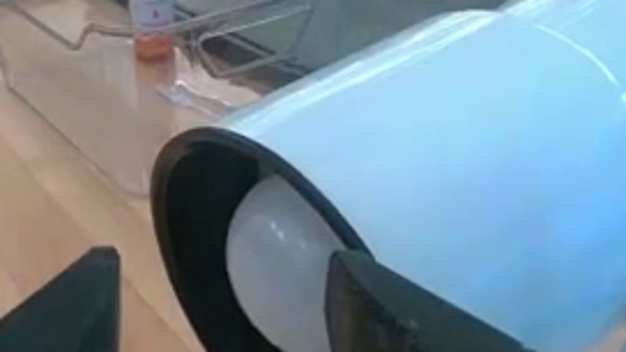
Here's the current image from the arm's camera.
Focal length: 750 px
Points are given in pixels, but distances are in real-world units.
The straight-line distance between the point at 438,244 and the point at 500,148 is 3.2 centimeters.
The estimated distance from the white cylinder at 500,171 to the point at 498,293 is 2.7 centimeters.
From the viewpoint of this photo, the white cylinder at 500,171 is 17.6 centimeters away.
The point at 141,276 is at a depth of 35.3 centimeters.
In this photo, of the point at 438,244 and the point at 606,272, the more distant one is the point at 606,272.
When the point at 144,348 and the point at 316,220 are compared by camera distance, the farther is the point at 144,348.
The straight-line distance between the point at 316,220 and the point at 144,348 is 15.3 centimeters.
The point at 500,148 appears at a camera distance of 18.0 centimeters.
